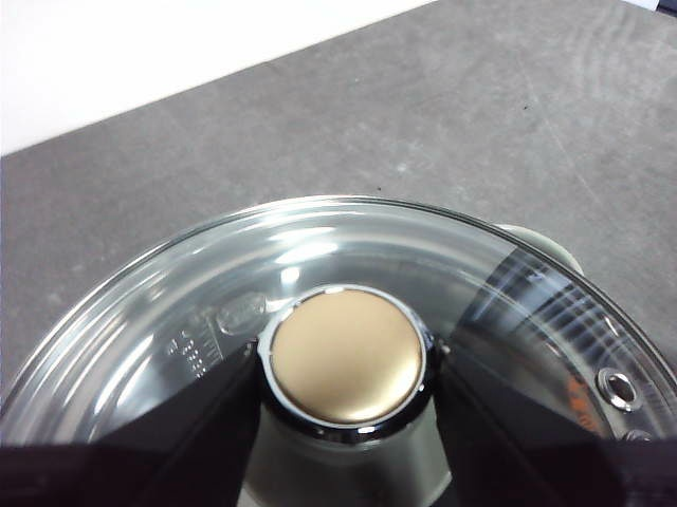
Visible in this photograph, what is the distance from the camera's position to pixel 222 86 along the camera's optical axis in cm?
60.6

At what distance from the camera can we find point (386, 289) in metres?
0.19

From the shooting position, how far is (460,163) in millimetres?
494

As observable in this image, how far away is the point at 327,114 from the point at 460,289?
0.42 metres

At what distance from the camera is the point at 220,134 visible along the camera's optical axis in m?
0.54

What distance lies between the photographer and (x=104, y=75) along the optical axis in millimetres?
538

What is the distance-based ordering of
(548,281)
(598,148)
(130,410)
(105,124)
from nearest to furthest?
1. (130,410)
2. (548,281)
3. (598,148)
4. (105,124)

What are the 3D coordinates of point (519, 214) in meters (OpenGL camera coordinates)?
(0.159, 0.036, -0.441)

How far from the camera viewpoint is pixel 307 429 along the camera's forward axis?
10.2 centimetres

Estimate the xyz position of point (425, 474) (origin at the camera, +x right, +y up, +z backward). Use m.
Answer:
(0.021, -0.058, -0.126)

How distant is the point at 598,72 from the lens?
604mm

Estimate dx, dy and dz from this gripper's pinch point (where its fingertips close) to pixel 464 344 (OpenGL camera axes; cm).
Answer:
(4.6, -0.8, -5.2)

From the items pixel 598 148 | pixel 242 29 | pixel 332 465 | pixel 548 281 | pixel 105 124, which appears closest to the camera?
pixel 332 465

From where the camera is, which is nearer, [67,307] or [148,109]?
[67,307]

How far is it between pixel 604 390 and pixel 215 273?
14.3cm

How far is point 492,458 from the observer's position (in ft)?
0.29

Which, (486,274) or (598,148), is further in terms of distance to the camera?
(598,148)

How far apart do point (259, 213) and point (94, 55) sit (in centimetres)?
44.5

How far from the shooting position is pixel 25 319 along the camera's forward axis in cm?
38.3

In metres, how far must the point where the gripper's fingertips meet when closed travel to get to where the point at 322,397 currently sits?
0.03

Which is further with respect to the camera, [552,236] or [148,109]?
[148,109]

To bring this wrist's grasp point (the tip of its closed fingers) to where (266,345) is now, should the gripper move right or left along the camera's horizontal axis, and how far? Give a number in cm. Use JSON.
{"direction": "left", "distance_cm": 1.9}

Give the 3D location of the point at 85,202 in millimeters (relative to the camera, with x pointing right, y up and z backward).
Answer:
(-255, 51, -472)

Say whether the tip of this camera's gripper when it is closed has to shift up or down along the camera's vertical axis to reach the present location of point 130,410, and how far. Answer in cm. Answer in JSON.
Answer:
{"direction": "down", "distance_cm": 2.5}

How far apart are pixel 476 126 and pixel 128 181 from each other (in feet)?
1.23

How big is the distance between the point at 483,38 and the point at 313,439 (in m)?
0.69
